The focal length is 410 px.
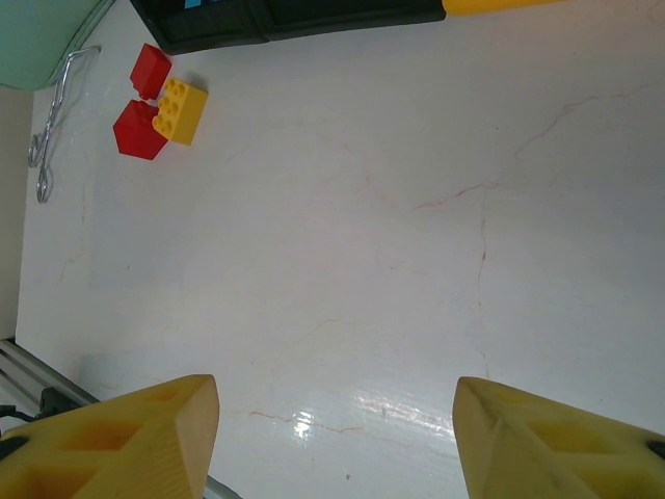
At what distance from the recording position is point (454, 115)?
0.694 ft

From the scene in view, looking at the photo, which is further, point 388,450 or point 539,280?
point 388,450

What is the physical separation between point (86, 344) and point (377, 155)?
409mm

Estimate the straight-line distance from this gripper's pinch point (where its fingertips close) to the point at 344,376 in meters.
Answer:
0.16

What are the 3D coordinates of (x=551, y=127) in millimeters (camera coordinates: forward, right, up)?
(184, 100, 56)

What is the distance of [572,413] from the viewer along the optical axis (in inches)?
2.86

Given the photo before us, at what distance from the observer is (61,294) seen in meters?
0.51

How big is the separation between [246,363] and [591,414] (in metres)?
0.26

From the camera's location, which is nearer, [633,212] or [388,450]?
[633,212]

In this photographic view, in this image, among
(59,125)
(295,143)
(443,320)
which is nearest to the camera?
(443,320)

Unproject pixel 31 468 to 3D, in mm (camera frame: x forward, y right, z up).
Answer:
(58, -43, -31)

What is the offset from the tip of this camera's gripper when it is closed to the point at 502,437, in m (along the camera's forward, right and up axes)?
(-0.024, 0.028, 0.001)

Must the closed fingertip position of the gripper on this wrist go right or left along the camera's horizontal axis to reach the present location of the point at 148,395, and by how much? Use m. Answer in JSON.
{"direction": "left", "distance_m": 0.037}

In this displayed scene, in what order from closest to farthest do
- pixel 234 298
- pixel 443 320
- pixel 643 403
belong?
pixel 643 403 < pixel 443 320 < pixel 234 298

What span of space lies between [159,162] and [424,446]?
326 millimetres

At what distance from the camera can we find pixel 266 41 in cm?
26.1

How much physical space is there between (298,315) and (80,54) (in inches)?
17.66

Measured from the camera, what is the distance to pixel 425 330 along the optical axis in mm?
217

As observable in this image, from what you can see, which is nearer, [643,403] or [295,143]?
[643,403]

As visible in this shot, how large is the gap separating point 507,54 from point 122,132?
0.32m

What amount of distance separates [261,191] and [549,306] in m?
0.20

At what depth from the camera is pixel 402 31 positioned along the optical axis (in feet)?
0.76

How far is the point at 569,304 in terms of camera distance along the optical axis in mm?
177

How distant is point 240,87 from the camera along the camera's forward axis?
0.32 metres

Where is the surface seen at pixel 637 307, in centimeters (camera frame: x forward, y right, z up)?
(16.3, 12.4, -2.3)

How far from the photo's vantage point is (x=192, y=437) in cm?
7.9

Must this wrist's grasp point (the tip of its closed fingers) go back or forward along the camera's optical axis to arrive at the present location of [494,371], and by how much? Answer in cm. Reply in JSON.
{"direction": "forward", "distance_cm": 10.1}
